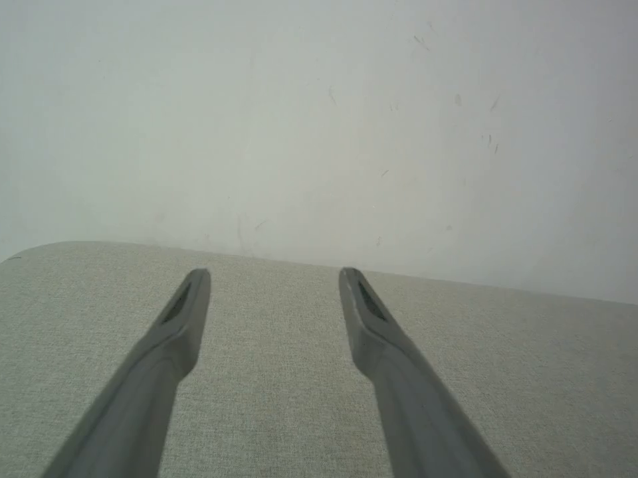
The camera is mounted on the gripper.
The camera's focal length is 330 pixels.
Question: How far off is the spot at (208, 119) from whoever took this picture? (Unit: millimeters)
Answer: It's about 504 millimeters away.

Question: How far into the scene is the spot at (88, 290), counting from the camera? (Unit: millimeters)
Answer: Estimated at 325 millimeters.

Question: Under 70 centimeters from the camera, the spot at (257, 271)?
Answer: yes

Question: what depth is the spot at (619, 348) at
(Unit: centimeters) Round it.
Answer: Estimated at 42 centimeters.

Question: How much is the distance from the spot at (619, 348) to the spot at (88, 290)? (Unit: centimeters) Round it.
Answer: It comes to 62 centimeters.

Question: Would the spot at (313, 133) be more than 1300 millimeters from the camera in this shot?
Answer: no

